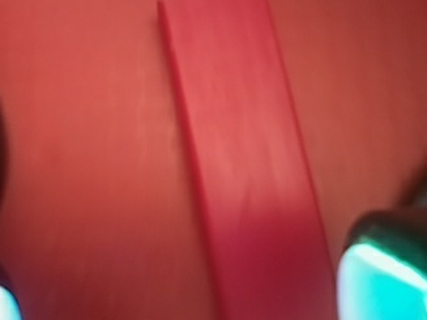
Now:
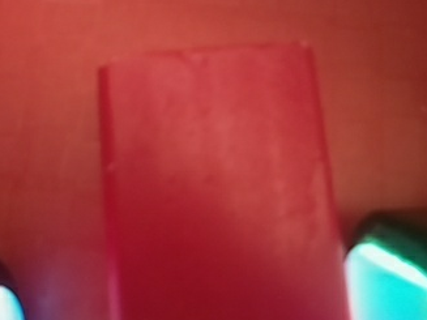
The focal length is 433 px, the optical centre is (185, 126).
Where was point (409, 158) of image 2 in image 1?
[325, 38]
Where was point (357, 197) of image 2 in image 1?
[297, 62]
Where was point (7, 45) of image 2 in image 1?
[92, 1]
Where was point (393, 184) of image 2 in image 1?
[317, 53]
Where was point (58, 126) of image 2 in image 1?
[129, 42]
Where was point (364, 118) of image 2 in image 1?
[298, 19]
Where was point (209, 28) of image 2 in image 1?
out of view
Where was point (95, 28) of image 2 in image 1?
out of view
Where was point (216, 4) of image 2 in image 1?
out of view
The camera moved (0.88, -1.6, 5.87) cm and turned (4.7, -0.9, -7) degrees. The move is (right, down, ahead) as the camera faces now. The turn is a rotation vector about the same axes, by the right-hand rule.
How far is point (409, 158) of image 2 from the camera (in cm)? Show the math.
Match in image 1: (325, 38)
Lens distortion: too large to triangulate
Depth ≈ 7.1 cm
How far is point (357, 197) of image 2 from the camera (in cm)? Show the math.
Match in image 1: (297, 62)
Lens distortion: small
Corrected for the turn = (297, 62) rotated by (-4.7, 0.9, 7) degrees = (308, 112)
Disparity in y = 112 - 197 = -85 px
Pixels from centre = 112 - 126 = -14 px
Depth = (focal length · move down - pixels from centre · move ahead) / disparity = (433 · (-1.6) - (-14) · 5.87) / (-85) = (-692.8 - (-82.18)) / (-85) = -610.62 / (-85) = 7.2 cm
